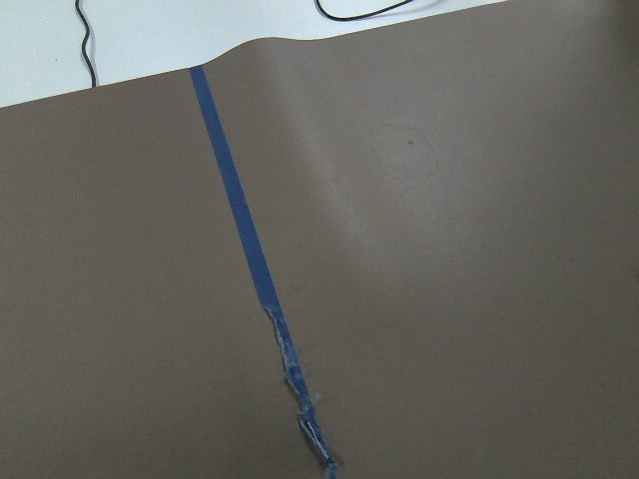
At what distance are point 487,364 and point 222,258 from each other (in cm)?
15.4

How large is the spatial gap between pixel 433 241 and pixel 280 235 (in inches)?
3.56

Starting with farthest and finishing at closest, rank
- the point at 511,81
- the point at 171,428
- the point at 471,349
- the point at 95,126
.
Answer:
the point at 511,81
the point at 95,126
the point at 471,349
the point at 171,428

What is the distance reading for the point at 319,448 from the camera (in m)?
0.218

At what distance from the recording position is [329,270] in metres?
0.263

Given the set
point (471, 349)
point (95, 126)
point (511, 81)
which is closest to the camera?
point (471, 349)

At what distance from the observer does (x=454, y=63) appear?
349mm

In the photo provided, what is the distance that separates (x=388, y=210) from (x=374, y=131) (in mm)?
64

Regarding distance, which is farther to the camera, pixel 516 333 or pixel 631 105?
pixel 631 105

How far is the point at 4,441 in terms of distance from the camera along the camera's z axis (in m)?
0.217

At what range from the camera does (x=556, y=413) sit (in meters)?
0.227

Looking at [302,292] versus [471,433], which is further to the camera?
[302,292]

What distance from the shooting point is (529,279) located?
262mm

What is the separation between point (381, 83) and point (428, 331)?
0.614 ft

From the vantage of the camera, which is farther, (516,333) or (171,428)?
(516,333)

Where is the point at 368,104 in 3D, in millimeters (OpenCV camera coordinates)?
(34, -97, 327)

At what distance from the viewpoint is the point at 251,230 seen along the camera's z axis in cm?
27.5

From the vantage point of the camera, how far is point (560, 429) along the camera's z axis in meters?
0.223

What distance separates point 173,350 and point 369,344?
0.334ft

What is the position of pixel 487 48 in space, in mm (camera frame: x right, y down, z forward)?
(129, -150, 358)

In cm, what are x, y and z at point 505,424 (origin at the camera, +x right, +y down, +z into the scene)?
(9.0, 8.8, 22.4)

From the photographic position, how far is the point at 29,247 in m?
0.267

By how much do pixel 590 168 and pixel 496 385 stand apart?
0.164m
